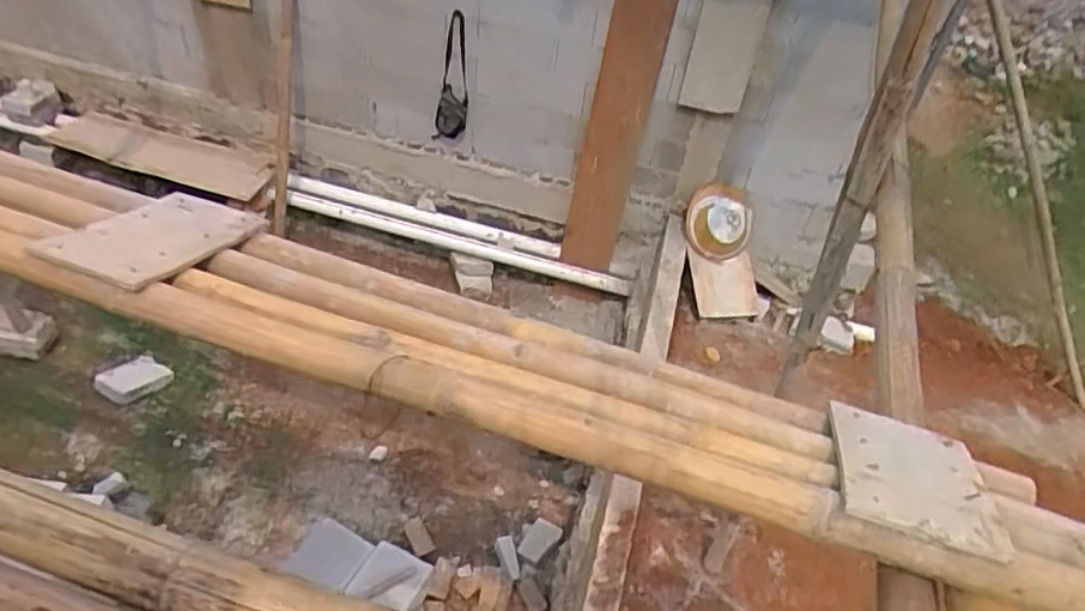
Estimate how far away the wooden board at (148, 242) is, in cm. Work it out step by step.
Edges: (29, 250), (267, 221)
Physical span ≈ 34.0 cm
Apparent span = √((267 − 29)² + (250 − 221)²) = 240 px
Focal length ≈ 760 px
Depth = focal length × physical span / apparent span = 760 × 34.0 / 240 = 107.7 cm
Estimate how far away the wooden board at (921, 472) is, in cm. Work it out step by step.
Edges: (829, 403), (1010, 559)
Physical span ≈ 28.0 cm
Apparent span = √((1010 − 829)² + (559 − 403)²) = 239 px
Depth = focal length × physical span / apparent span = 760 × 28.0 / 239 = 89.0 cm
